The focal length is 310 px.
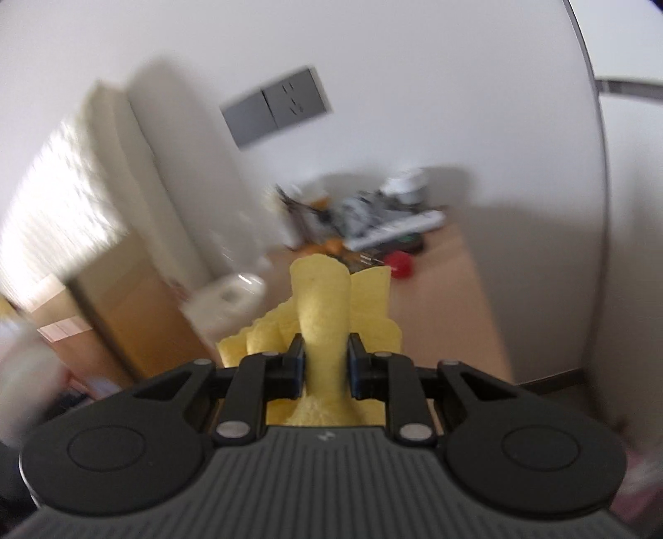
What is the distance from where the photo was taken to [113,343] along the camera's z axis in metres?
0.14

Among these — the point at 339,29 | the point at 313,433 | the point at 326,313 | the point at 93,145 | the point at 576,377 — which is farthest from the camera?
the point at 576,377

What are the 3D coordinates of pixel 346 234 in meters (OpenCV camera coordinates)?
(0.031, -0.052, 0.451)

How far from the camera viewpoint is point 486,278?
0.50m

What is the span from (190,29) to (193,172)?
0.28 metres

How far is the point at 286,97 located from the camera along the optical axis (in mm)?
427

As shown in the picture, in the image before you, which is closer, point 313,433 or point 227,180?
point 313,433

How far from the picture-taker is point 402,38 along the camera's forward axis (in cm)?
34.1

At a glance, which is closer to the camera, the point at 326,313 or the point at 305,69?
the point at 326,313

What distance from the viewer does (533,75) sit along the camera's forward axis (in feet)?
1.02

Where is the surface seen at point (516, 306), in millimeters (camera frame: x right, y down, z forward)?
(370, 70, 517)

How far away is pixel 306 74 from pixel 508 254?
445mm

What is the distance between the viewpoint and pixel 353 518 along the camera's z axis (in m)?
0.04

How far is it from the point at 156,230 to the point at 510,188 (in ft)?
1.98

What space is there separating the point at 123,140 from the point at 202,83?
6.92 inches

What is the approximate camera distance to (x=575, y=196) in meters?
0.38

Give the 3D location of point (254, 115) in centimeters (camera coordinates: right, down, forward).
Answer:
(-11.5, -25.1, 45.1)

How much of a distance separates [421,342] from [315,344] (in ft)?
0.50

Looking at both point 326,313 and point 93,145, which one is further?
point 93,145

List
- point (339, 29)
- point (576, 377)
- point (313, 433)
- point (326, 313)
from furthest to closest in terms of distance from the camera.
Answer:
point (576, 377) > point (339, 29) > point (326, 313) > point (313, 433)

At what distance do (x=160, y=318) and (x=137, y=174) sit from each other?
423 millimetres

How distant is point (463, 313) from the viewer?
0.807 ft

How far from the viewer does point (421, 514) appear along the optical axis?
0.118 ft
